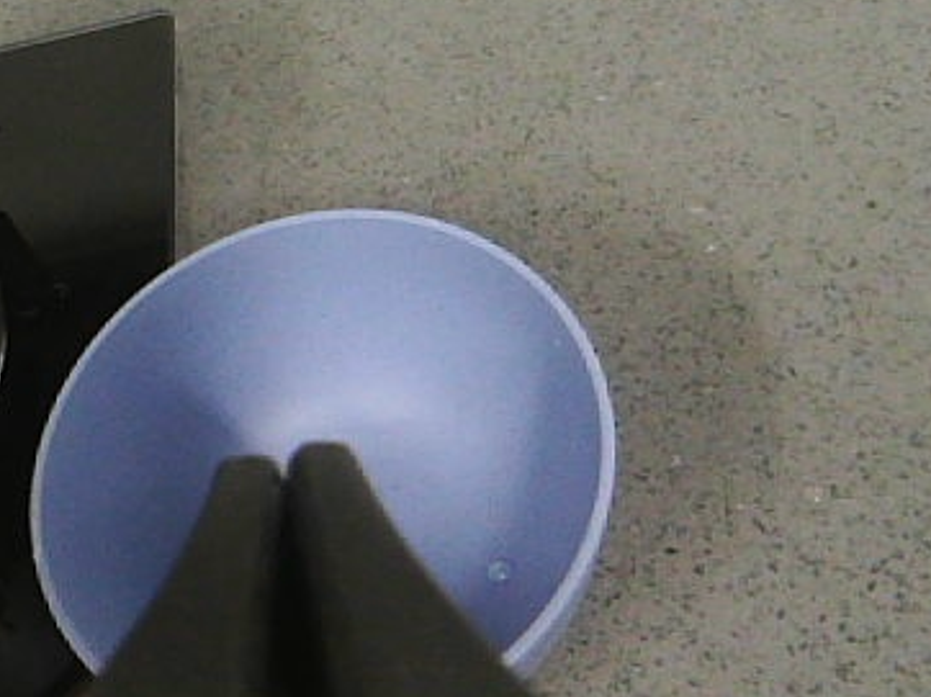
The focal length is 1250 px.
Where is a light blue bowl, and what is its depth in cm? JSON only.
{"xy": [387, 333], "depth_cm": 39.6}
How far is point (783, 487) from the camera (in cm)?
35.7
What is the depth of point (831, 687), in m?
0.32
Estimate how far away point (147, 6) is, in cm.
56.3
